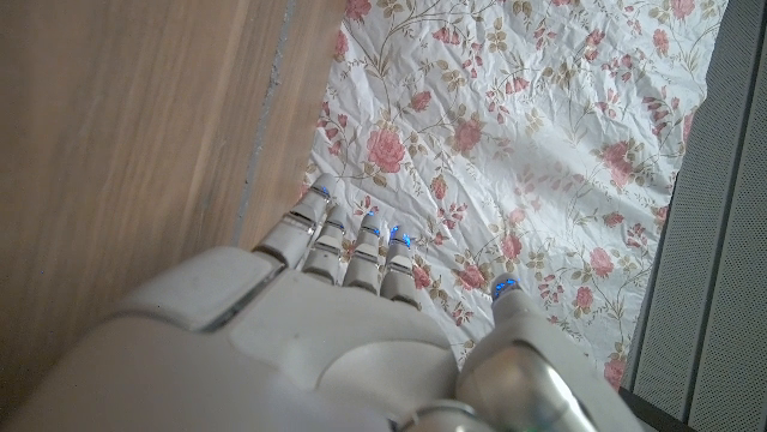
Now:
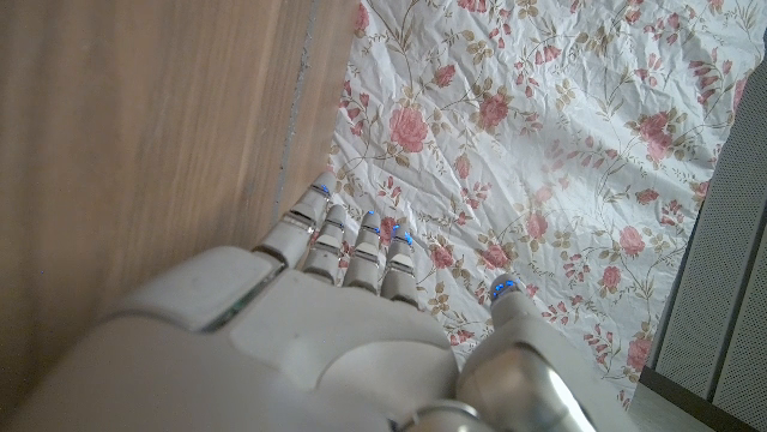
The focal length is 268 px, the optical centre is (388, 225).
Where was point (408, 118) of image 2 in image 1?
[385, 139]
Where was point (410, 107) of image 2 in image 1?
[387, 129]
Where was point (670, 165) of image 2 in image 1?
[632, 190]
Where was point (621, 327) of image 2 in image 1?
[596, 347]
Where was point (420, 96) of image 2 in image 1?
[397, 119]
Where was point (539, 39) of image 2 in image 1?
[509, 71]
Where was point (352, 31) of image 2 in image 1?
[332, 56]
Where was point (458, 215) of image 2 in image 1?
[435, 235]
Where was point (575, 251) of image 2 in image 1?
[549, 271]
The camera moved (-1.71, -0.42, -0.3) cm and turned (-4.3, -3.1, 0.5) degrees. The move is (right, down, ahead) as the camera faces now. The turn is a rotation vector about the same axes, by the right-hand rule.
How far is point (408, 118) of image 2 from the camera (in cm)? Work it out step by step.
Same point in image 1: (385, 139)
Lens distortion: small, but non-square pixels can throw off triangulation
Estimated depth ≈ 53.1 cm
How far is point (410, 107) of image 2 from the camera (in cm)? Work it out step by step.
Same point in image 1: (387, 129)
Lens distortion: small, but non-square pixels can throw off triangulation
Estimated depth ≈ 53.1 cm
